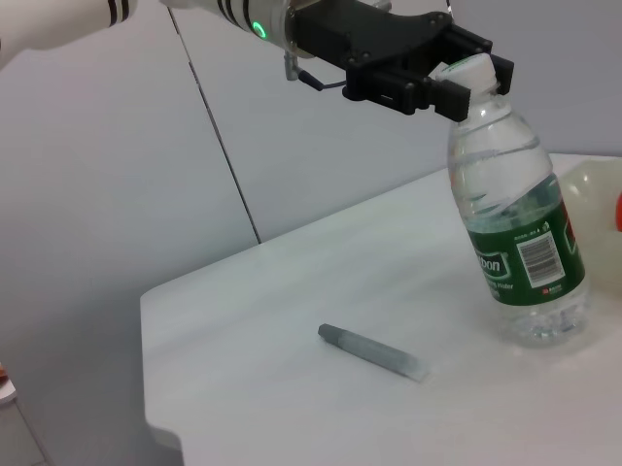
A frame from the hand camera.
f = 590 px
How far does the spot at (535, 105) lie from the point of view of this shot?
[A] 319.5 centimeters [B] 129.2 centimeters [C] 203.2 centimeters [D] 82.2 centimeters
[D] 82.2 centimeters
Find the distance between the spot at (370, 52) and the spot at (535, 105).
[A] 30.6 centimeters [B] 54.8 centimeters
[B] 54.8 centimeters
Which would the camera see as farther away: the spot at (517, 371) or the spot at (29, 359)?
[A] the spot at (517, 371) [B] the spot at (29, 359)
[B] the spot at (29, 359)
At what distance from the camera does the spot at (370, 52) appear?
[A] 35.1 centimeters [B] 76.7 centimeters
[A] 35.1 centimeters
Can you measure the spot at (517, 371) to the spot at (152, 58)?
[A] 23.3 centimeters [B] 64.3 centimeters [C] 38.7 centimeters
[B] 64.3 centimeters
